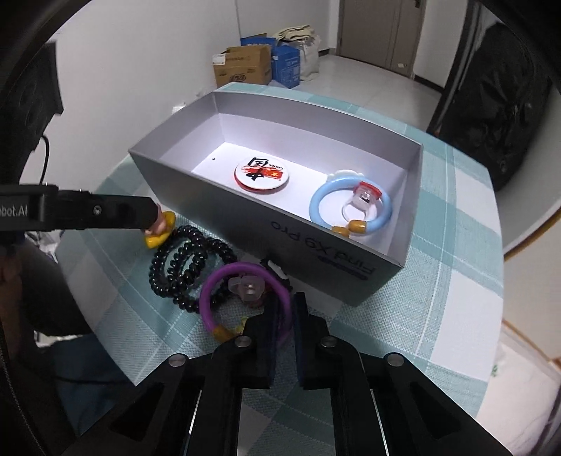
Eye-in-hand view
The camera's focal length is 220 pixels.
How wide does the round red-and-white badge at (261,171) measure? Tell me briefly. About 4.2 centimetres across.
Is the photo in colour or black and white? The photo is in colour.
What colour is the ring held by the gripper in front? The ring is purple.
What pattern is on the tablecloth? The tablecloth has a checked pattern.
